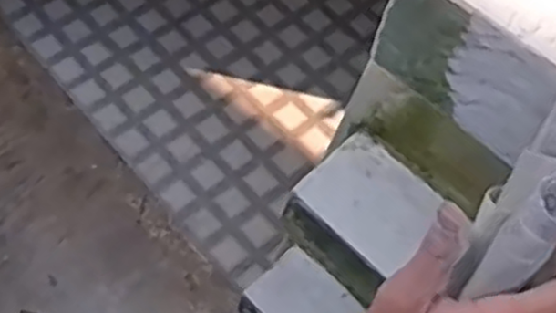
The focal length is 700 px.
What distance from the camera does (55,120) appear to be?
1.780 metres

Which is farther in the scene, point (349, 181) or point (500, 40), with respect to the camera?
point (349, 181)

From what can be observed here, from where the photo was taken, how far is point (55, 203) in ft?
5.558

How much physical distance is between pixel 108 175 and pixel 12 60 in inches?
17.34

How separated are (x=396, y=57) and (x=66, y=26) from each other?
5.604ft

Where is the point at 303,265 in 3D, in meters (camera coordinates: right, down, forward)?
(0.029, 0.129, 0.842)

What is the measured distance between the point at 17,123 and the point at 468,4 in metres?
1.609

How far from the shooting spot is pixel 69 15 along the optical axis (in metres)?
1.950

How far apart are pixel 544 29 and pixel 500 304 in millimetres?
130

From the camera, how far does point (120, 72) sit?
1.902 meters

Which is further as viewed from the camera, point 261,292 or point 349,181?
point 261,292

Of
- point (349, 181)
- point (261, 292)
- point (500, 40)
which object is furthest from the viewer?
point (261, 292)

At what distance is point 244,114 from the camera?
1.904 meters

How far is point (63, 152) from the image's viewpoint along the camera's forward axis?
1.746 m

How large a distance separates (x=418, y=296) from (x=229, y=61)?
1.676 meters

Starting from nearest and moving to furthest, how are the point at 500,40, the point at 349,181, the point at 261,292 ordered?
the point at 500,40 → the point at 349,181 → the point at 261,292

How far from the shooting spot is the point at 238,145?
6.089 feet

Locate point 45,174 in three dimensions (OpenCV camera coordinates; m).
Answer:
(-0.591, 0.046, 1.716)

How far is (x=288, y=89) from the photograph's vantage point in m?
1.979

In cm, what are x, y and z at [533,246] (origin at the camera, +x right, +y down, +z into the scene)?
(11.3, 4.0, 33.2)

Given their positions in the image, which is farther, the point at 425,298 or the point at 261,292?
the point at 261,292

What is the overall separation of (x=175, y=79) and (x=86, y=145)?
328mm

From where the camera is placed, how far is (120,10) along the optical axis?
200.0 cm
